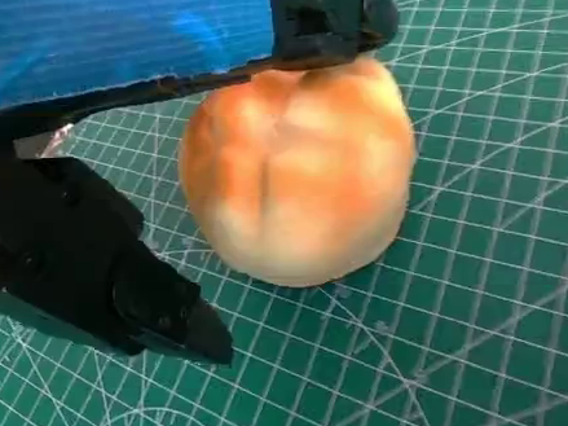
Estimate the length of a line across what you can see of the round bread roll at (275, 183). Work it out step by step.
Actual span ≈ 6.6 cm
Edges: (192, 213), (414, 134)
Span in the image = sqrt((414 - 192)^2 + (213 - 134)^2) = 236 px
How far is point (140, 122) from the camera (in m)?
0.229
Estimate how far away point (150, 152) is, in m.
0.216
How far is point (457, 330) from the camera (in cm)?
13.5
